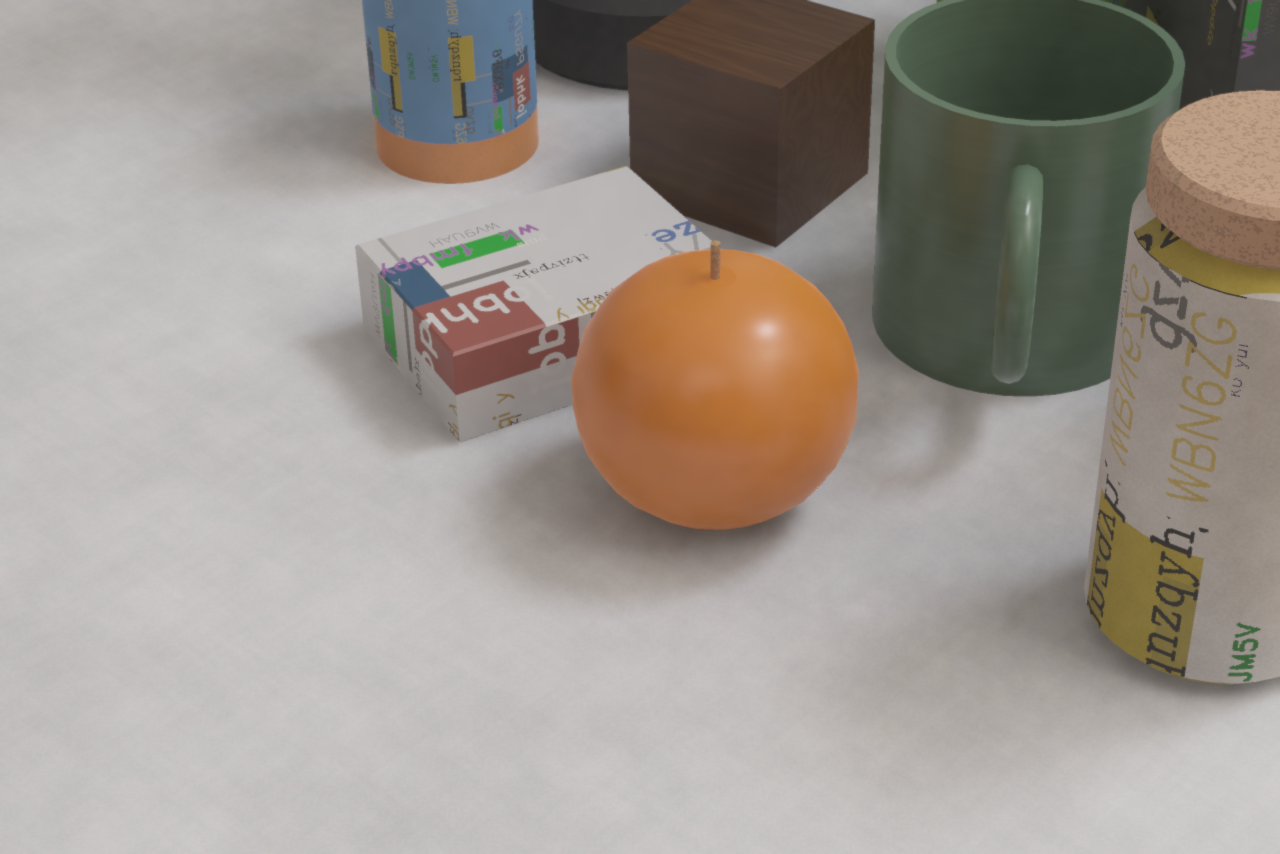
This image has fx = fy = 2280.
Q1. Looking at this photo, would you say the block @ [752, 111] is nearer to the camera than the mug @ [1014, 186]?
A1. No

Q2. Looking at this photo, would you say the box @ [511, 293] is nearer to the camera than the surface at [1101, 743]?
A2. No

Q3. Looking at this photo, would you say the surface at [1033, 200] is nearer to the camera than the surface at [842, 141]?
A3. Yes

Q4. Looking at this photo, would you say the surface at [1010, 374] is nearer to the camera than the surface at [877, 14]?
A4. Yes

Q5. In the actual world, the box @ [511, 293] is how far from the block @ [752, 111]? A rough figure will do.
A5. Estimated: 106 millimetres.

Q6. Depth of the surface at [393, 429] from the viewer? A rough figure will do.
A6. That's 647 millimetres.

Q7. How much is the distance from the mug @ [1014, 186] to the surface at [1101, 743]? A rough figure will do.
A7. Estimated: 151 millimetres.

